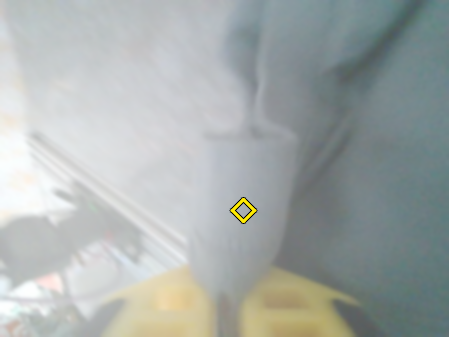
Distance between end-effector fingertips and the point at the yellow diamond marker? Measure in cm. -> ~3.7 cm.
